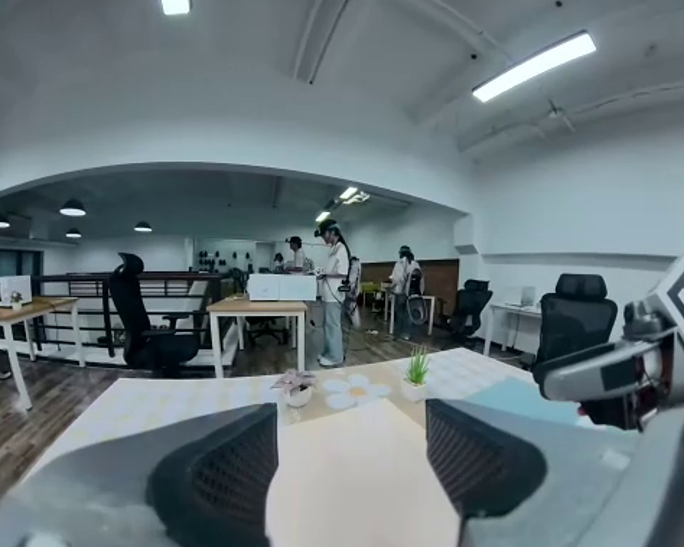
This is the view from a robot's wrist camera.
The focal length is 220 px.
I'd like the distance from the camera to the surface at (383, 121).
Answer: I'd say 2.53 m.
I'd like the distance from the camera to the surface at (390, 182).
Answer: I'd say 2.57 m.
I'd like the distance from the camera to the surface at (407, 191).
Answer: I'd say 2.65 m.
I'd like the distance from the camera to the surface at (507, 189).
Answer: I'd say 2.59 m.
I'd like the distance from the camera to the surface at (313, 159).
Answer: I'd say 2.25 m.
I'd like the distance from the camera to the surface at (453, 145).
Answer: I'd say 2.93 m.
